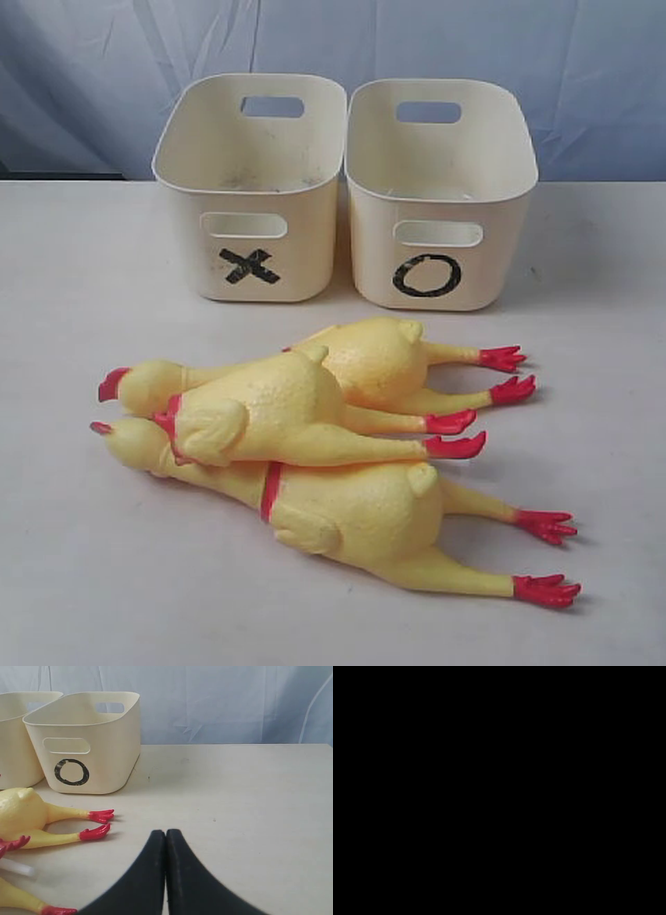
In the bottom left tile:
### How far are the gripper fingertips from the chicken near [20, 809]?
approx. 12.3 inches

